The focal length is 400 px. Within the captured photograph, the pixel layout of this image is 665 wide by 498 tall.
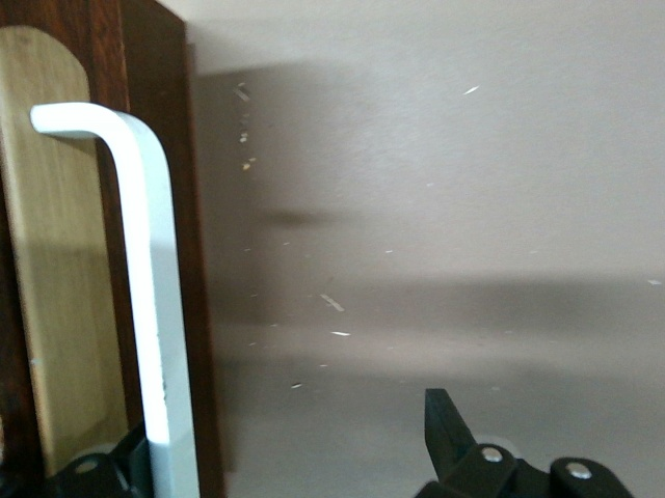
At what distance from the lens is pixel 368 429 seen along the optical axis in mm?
265

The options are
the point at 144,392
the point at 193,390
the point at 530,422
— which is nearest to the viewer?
the point at 144,392

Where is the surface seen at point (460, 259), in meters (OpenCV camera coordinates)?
(0.073, 0.004, 0.236)

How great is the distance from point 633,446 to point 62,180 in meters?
0.307

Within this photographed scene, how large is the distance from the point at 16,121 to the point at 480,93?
20.8 centimetres

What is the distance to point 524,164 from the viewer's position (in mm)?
221

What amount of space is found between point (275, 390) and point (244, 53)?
8.70 inches

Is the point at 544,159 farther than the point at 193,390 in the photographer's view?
No

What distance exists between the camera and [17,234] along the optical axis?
112 mm

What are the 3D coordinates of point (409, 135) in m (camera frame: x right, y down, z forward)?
(0.043, -0.069, 0.233)

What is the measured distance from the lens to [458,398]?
248 millimetres

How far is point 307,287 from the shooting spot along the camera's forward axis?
0.261m

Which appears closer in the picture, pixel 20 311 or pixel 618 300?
pixel 20 311

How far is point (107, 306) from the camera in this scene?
0.138 meters

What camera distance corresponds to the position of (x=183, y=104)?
0.253 m

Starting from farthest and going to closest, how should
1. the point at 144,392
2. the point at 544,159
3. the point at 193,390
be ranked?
1. the point at 193,390
2. the point at 544,159
3. the point at 144,392

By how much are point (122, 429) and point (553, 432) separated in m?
0.231

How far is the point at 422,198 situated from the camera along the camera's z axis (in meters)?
0.236

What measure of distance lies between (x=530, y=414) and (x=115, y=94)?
0.271m

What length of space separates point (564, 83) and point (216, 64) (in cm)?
20.3

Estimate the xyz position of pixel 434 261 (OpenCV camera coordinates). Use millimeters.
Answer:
(59, 5, 239)

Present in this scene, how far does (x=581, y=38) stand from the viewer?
20.6cm
